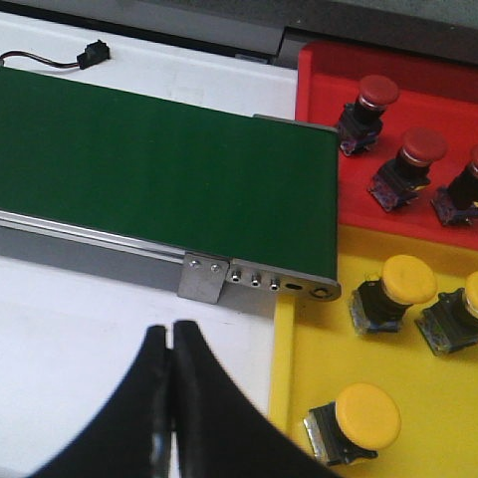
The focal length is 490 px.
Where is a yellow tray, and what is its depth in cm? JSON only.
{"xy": [440, 393], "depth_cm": 37.7}
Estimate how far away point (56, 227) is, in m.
0.36
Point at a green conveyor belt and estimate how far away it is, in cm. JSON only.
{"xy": [198, 179], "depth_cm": 39.0}
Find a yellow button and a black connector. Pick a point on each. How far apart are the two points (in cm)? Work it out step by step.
Yellow button: pixel (366, 413), depth ≈ 29.1 cm
Black connector: pixel (97, 52), depth ≈ 55.7 cm
Offset in the image plane ≈ 36.5 cm
Depth offset = 55.7 - 29.1 = 26.6 cm
Distance = √(offset in the image plane² + depth offset²) = √(36.5² + 26.6²) = 45.2 cm
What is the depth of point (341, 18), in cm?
51.2
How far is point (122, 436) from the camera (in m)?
0.07
